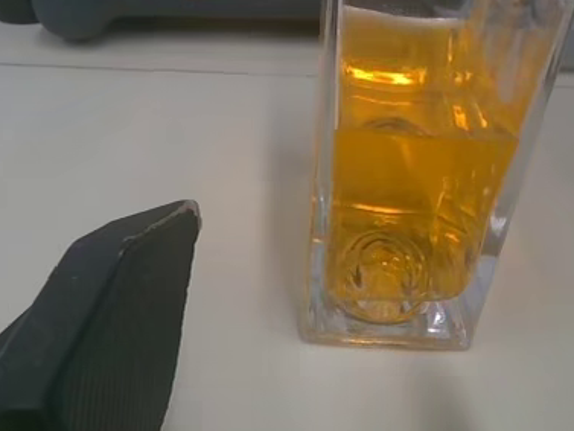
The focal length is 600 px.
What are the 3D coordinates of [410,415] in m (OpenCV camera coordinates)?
(0.033, 0.053, 0.162)

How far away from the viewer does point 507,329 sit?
7.34 inches

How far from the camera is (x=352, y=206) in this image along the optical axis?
15.7 centimetres

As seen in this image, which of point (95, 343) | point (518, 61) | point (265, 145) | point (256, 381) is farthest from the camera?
point (265, 145)

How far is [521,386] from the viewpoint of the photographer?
0.170 meters

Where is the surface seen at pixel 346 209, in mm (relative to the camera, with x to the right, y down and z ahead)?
(16, -2, 158)

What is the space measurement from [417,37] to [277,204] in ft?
0.355

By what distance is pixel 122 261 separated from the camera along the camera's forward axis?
75mm

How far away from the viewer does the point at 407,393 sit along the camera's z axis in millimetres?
167

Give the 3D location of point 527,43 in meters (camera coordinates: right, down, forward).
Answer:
(0.054, -0.038, 0.127)

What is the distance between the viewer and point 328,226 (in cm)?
16.3

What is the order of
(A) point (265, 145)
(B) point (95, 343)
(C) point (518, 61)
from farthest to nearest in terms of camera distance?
(A) point (265, 145)
(C) point (518, 61)
(B) point (95, 343)

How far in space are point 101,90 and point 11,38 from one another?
8.3cm

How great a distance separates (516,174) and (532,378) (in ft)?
0.213

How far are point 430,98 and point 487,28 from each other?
2.1cm

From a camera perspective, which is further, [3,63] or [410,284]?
[3,63]

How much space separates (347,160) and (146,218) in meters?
0.069

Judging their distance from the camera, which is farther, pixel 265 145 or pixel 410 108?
pixel 265 145

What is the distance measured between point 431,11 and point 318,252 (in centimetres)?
7.3

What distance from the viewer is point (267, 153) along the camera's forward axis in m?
0.256

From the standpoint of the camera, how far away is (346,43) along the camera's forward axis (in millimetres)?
132

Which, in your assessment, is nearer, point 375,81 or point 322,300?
point 375,81

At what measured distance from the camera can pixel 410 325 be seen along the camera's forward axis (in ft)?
0.587
